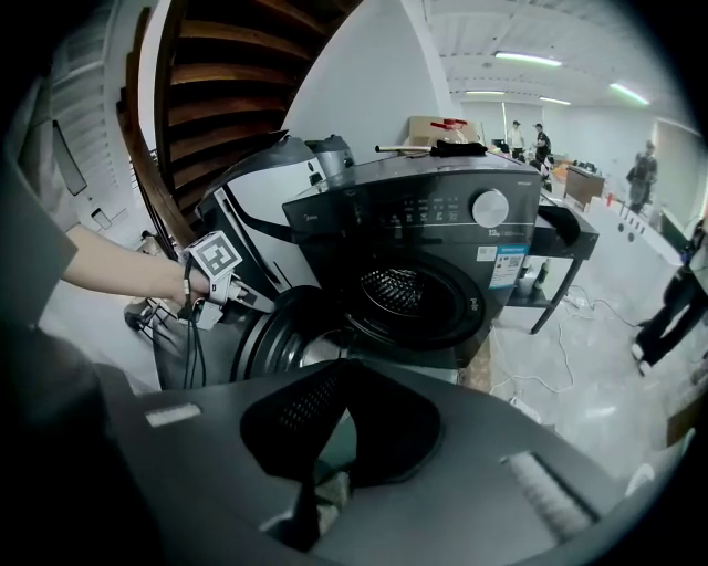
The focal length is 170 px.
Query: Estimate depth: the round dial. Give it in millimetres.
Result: About 211 mm.
